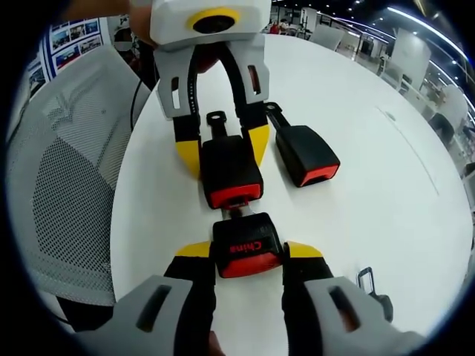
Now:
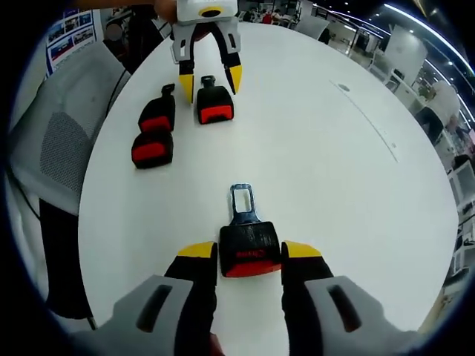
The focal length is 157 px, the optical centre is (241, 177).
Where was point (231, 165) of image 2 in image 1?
[341, 237]
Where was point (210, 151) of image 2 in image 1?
[316, 222]
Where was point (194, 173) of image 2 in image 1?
hidden
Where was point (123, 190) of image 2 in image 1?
hidden
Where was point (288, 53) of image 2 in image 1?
[330, 72]
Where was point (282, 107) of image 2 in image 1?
[359, 149]
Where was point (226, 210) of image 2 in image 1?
hidden
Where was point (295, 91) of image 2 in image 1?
[360, 126]
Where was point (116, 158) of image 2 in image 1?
[164, 228]
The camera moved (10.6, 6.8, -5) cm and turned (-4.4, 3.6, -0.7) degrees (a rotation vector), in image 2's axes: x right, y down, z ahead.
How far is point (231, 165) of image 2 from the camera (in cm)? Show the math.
In image 1: (341, 237)
Lens distortion: too large to triangulate
Depth ≈ 19.1 cm
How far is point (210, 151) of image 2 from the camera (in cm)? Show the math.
In image 1: (316, 222)
Lens distortion: too large to triangulate
Depth ≈ 19.9 cm
